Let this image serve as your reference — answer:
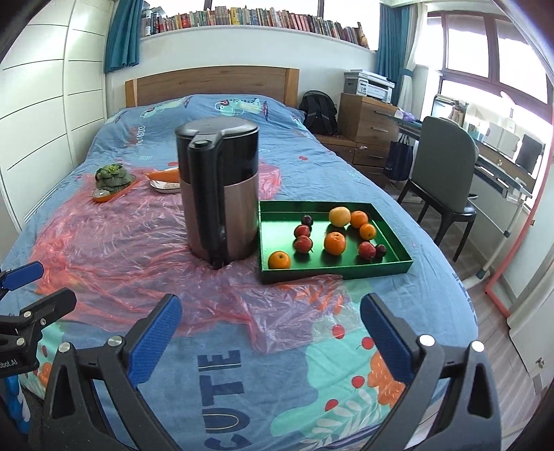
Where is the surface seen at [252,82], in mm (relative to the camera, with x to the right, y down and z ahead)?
(-160, -1277, 1483)

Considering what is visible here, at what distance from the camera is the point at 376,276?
35.8cm

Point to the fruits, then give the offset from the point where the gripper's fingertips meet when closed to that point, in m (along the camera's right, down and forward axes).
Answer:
(334, 241), offset (0.117, -0.018, 0.258)

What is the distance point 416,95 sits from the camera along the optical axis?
1.399 metres

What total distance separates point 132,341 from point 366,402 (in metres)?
0.278

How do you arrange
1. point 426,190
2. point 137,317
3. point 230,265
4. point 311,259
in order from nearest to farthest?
point 137,317
point 230,265
point 311,259
point 426,190

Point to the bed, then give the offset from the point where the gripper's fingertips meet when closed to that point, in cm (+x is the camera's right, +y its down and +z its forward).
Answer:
(114, 138), offset (-99.4, -63.1, 85.6)

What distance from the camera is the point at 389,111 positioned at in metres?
1.448

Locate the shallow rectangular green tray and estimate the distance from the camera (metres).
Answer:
(332, 269), 0.339 metres

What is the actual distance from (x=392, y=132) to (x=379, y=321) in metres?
2.078

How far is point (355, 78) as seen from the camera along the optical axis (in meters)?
1.408

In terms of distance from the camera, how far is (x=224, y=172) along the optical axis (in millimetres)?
279

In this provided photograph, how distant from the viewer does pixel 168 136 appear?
1.044 m

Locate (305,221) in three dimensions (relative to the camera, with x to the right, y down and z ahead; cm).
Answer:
(7.6, -2.3, 46.0)

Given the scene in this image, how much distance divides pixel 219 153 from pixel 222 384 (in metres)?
0.291

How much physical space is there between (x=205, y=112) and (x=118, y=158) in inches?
23.85

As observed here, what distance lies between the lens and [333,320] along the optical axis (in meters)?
0.286

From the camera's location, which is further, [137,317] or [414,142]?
[414,142]

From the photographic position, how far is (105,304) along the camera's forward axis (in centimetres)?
26.5

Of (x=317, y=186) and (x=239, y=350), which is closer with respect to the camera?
(x=239, y=350)

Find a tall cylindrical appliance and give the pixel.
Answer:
[221, 187]
